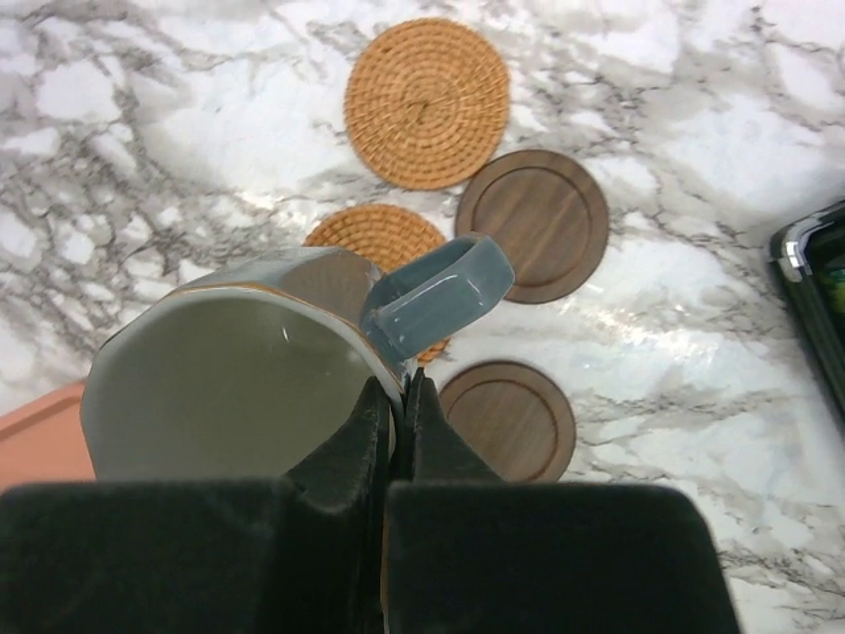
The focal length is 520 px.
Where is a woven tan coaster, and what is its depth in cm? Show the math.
Position in the image: (427, 91)
Edges: (345, 104), (507, 104)
Size in the image = 507 - 345 = 162 px
Real size ≈ 9.7 cm
Depth = focal length × real size / size in the image = 520 × 9.7 / 162 = 31.1 cm
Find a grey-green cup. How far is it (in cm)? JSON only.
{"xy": [247, 366], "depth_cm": 17.5}
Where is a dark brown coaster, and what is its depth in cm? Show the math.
Position in the image: (535, 201)
Edges: (491, 163), (583, 282)
Size in the image = √((583 - 491)² + (282 - 163)²) = 150 px
Real size ≈ 8.9 cm
Depth = focal length × real size / size in the image = 520 × 8.9 / 150 = 30.9 cm
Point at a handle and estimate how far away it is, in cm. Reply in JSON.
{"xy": [439, 293], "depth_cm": 12.6}
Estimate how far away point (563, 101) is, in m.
0.30
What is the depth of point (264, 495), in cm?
3.6
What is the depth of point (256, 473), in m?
0.17
